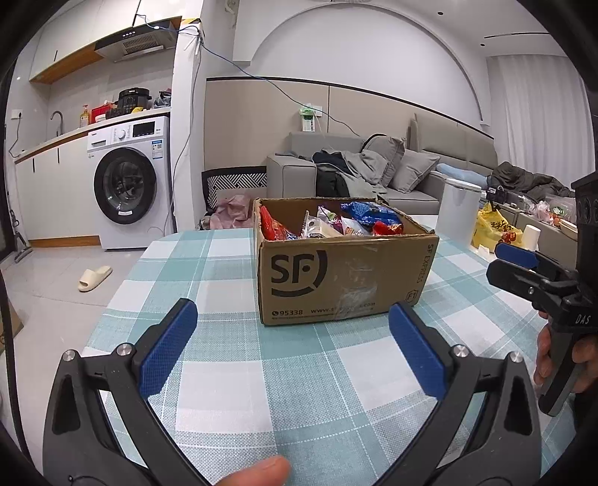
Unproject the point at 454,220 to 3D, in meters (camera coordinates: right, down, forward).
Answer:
(0.560, -0.049, 0.656)

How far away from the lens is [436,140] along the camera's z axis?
2.109 metres

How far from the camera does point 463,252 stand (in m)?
0.448

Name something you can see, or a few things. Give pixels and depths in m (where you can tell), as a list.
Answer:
- slipper [95,279]
- grey sofa [410,202]: 1.497 m
- yellow bag [493,228]
- washing machine [127,183]: 1.358 m
- teal-and-white checked tablecloth [239,393]: 0.177 m

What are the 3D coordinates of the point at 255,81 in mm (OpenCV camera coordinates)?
(-331, -1368, 1714)

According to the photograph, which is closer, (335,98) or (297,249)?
(297,249)

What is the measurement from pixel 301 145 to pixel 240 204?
72.9 centimetres

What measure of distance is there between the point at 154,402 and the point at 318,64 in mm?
2436

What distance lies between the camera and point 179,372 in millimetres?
188

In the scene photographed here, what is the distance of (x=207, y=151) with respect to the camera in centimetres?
188.0

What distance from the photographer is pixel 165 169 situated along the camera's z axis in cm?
131.0

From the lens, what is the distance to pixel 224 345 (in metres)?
0.232

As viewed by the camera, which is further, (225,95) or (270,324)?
(225,95)

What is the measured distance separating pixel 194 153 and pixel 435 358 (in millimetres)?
1736

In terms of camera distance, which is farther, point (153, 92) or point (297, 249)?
point (153, 92)

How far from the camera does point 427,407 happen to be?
0.144 metres

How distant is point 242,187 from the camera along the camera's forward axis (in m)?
2.012

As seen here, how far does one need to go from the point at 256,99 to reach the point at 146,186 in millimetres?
1200
